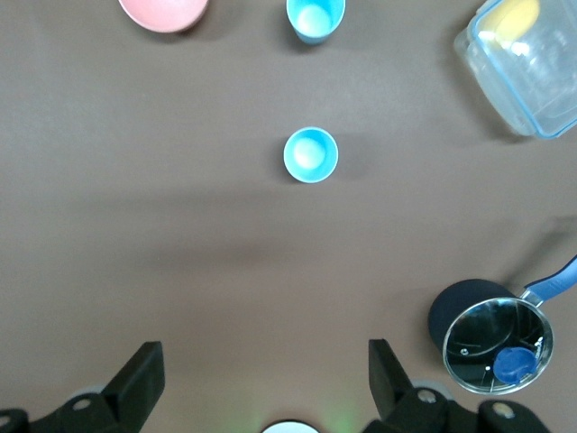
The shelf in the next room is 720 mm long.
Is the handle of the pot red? No, it's blue.
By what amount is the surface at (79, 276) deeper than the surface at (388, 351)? 501 millimetres
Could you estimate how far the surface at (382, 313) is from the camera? 633 millimetres
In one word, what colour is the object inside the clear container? Yellow
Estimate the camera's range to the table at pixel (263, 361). 664 millimetres
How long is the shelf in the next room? 720 mm
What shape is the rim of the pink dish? Round
